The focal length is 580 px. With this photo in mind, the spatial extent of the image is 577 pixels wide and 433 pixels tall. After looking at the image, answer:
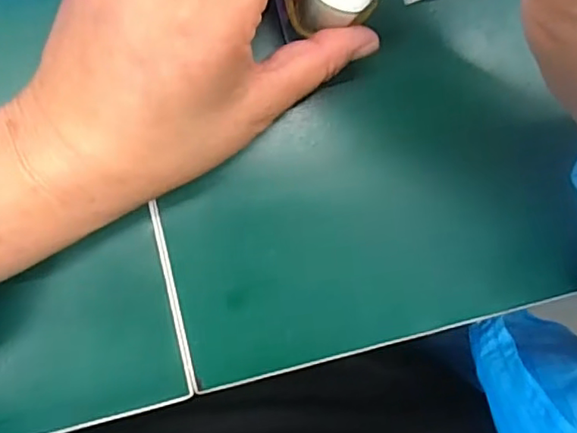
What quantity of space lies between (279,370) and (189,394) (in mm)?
42

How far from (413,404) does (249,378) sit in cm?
7.5

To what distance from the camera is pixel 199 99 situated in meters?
0.178

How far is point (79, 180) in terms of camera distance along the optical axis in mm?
195

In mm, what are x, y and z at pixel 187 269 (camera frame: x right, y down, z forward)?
(-45, 23, 261)

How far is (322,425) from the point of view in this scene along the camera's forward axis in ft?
0.864

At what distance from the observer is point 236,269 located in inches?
10.49

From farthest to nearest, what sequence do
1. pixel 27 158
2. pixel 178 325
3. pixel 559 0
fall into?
1. pixel 178 325
2. pixel 27 158
3. pixel 559 0

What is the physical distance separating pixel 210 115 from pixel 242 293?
0.106 m

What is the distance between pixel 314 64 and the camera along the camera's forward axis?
8.33 inches

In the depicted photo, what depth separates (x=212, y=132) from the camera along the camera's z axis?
19.4 centimetres

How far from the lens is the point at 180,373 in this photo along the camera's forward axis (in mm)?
263

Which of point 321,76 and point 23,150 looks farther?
point 321,76

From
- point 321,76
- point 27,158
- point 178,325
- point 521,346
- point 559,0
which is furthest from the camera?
point 521,346

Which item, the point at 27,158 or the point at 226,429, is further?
the point at 226,429

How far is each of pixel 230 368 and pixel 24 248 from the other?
10.8 centimetres

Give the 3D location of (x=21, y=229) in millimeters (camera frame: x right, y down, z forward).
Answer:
(-91, 4, 198)

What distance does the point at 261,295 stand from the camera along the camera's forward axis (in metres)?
0.269

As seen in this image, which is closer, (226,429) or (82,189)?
(82,189)

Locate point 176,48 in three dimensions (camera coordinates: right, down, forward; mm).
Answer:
(-33, -49, 166)

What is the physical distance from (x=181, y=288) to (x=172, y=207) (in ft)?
0.120

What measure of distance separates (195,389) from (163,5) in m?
0.171

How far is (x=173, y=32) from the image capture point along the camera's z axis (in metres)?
0.164
